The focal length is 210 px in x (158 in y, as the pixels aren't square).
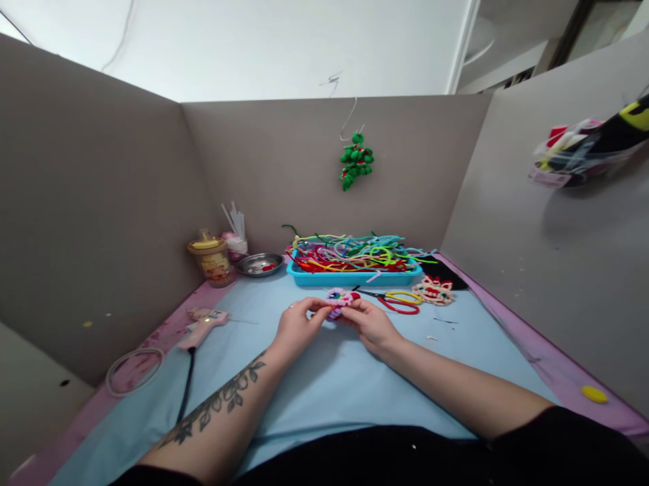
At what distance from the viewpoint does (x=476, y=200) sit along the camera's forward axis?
0.592 meters

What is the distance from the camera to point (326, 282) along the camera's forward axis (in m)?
0.598

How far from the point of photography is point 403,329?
1.433 feet

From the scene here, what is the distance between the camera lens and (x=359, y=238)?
28.52 inches

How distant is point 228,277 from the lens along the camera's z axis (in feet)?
1.972

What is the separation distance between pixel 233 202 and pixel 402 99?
62.1 centimetres

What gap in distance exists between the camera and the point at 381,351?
0.337 metres

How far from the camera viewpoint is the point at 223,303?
1.732 feet

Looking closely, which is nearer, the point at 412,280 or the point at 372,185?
the point at 412,280

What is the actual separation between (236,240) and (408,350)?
1.942 ft

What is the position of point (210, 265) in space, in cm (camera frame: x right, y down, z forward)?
(-29.8, 7.9, 55.8)

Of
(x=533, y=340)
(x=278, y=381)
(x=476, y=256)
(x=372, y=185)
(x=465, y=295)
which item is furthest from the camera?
(x=372, y=185)

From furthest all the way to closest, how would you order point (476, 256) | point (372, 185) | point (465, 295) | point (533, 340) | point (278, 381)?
point (372, 185)
point (476, 256)
point (465, 295)
point (533, 340)
point (278, 381)

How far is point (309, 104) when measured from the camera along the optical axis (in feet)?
1.744

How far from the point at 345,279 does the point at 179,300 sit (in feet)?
1.381

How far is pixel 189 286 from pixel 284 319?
13.77 inches

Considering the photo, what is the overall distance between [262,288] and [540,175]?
0.661 metres

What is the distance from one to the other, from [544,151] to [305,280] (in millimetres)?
568

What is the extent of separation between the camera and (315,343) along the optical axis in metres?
0.407

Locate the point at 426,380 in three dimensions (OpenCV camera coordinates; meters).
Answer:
(0.141, 0.253, 0.294)

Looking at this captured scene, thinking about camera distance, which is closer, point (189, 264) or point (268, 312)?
point (268, 312)

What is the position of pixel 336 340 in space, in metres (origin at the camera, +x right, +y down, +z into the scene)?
(0.024, 0.255, 0.415)

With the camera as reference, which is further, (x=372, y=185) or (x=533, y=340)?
(x=372, y=185)
